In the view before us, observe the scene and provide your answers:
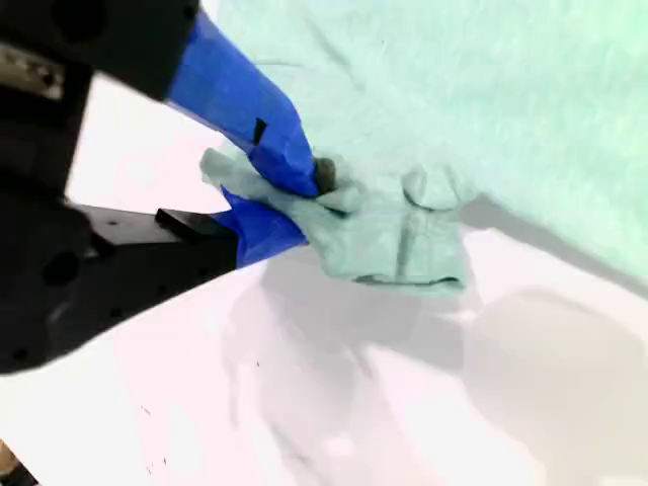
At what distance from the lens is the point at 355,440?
0.122m

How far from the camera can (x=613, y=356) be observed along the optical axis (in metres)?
0.084

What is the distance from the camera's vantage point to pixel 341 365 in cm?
12.3

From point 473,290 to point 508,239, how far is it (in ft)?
0.049

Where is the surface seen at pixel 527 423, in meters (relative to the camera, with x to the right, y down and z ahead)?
(0.048, 0.042, 0.095)

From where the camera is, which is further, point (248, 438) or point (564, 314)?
point (248, 438)

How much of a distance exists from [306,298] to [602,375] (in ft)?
0.264

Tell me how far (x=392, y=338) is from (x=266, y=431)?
0.065 meters

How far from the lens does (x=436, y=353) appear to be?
0.106 meters

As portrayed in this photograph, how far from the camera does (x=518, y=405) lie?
9.5 centimetres

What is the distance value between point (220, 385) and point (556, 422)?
11.5 centimetres

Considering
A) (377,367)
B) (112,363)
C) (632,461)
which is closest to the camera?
(632,461)

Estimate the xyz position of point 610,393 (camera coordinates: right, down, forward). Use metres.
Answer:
(0.061, 0.031, 0.085)

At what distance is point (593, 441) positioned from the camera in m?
0.087

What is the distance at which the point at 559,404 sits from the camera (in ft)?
0.297

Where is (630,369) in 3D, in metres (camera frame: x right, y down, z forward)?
(0.064, 0.025, 0.083)

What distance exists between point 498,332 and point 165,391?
14.4cm

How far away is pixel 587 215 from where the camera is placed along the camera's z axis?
83 millimetres

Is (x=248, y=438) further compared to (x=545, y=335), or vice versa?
(x=248, y=438)

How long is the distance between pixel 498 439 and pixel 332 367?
0.050 metres

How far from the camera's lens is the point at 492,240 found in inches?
3.78

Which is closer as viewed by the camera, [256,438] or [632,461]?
[632,461]

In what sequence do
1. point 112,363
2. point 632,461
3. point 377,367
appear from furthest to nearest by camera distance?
point 112,363
point 377,367
point 632,461
